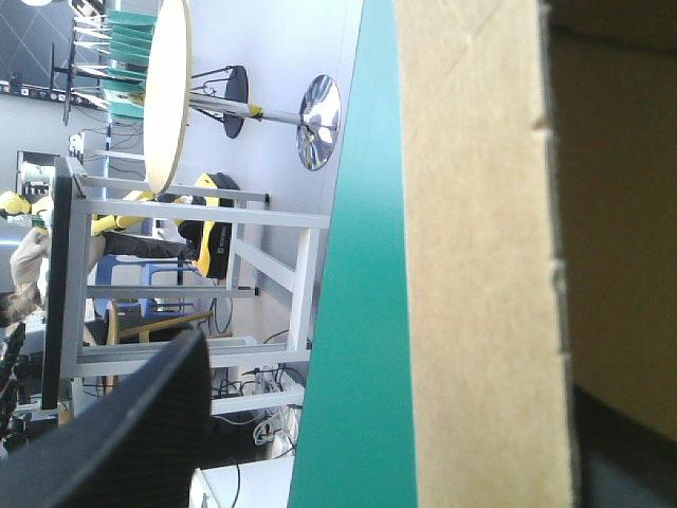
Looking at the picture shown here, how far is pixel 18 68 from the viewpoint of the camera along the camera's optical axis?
4760mm

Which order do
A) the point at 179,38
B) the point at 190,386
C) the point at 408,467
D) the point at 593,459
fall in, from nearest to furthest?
the point at 593,459, the point at 190,386, the point at 408,467, the point at 179,38

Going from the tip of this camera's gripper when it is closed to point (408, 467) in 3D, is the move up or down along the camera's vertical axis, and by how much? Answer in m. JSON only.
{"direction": "down", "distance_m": 0.169}

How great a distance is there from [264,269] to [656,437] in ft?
8.82

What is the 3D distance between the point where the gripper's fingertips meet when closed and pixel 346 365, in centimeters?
43.7

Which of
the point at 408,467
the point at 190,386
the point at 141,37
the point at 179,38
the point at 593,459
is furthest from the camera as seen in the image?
the point at 141,37

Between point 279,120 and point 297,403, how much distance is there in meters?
1.38

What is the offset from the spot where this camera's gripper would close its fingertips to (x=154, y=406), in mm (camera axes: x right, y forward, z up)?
(-31, -34, 2)

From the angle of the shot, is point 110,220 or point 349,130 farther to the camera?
point 110,220

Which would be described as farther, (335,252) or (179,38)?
(179,38)

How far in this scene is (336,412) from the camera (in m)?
0.55

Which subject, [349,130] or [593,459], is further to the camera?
[349,130]

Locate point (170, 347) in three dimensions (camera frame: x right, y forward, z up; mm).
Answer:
(-33, 105, -24)

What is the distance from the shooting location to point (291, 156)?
112.69 inches

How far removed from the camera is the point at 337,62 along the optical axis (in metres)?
2.41

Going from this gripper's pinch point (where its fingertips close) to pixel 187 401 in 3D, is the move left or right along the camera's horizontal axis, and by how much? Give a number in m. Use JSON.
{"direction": "left", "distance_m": 0.030}

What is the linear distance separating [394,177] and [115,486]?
42.8 cm

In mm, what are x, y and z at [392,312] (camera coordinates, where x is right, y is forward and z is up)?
(53, 472, -77)

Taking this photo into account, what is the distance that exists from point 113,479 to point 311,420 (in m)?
0.57

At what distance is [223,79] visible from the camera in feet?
12.43

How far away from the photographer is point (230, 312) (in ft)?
11.98

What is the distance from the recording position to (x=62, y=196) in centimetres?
165.3

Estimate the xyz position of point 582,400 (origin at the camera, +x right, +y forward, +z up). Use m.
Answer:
(0.039, 0.083, -0.027)

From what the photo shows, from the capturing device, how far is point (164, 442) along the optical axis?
9.0cm

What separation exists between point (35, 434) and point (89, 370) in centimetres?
28.0

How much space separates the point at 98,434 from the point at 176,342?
33 millimetres

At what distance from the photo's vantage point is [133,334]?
3482 mm
